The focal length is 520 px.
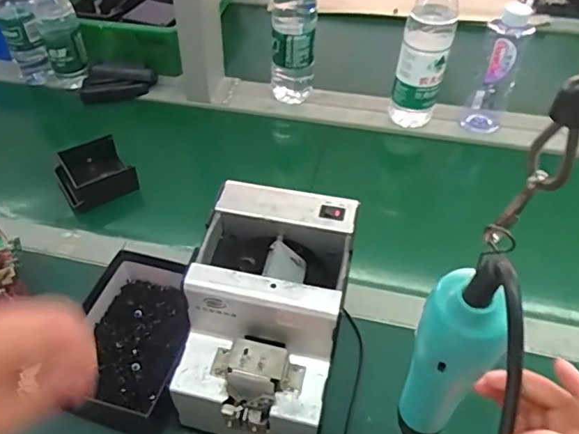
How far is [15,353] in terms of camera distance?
28.0 centimetres

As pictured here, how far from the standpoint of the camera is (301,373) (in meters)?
0.422

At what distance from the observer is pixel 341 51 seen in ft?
3.713

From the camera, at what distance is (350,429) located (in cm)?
46.8

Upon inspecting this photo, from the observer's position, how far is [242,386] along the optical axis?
0.398 meters

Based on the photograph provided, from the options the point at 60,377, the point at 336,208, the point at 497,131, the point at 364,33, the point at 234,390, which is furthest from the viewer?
the point at 364,33

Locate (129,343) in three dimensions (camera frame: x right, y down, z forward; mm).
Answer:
(-161, 128, 514)

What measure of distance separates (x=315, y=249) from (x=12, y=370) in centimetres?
25.9

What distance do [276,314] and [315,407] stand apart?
7.8 cm

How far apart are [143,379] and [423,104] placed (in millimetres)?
540

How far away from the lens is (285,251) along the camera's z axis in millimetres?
443

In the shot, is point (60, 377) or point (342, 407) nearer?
point (60, 377)

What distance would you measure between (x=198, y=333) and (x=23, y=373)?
0.560 feet

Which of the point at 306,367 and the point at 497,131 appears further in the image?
the point at 497,131

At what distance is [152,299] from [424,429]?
0.309 meters

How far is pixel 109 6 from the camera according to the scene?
0.916 m

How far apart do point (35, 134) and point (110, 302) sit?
0.554 metres

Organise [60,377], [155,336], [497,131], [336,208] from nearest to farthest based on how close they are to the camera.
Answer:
1. [60,377]
2. [336,208]
3. [155,336]
4. [497,131]

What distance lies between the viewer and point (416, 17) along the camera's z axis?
27.55 inches

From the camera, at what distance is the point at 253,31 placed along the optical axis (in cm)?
113.0

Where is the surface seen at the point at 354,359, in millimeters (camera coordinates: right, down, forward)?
(64, 142, 522)

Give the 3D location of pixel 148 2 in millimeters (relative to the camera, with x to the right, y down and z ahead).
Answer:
(-250, -379, 908)

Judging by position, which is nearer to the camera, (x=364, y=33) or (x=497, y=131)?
(x=497, y=131)
